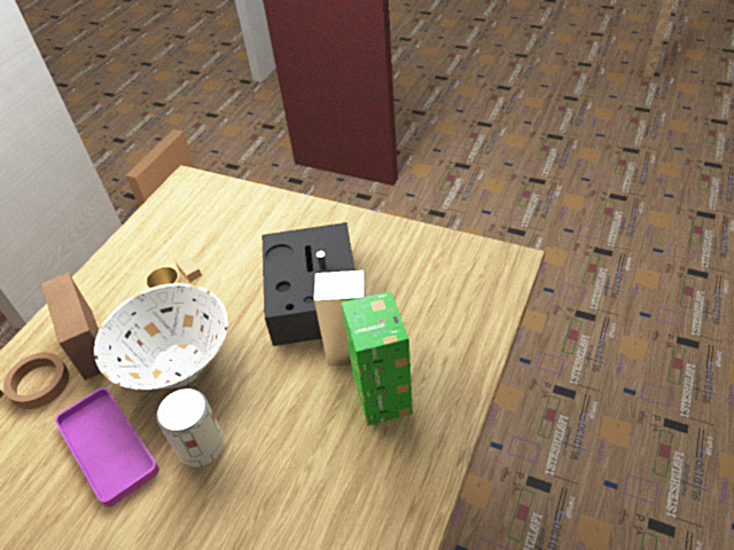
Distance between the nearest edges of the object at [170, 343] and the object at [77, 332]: 0.8cm
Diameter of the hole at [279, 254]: 5.2cm
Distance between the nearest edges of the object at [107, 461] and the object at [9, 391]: 4.9cm
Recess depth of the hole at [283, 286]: 1.1cm
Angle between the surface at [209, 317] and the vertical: 34°
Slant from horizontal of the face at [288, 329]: 90°
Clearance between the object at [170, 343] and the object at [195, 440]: 2.7cm
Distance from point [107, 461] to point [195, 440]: 17.8cm
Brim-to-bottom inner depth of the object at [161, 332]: 8.9cm
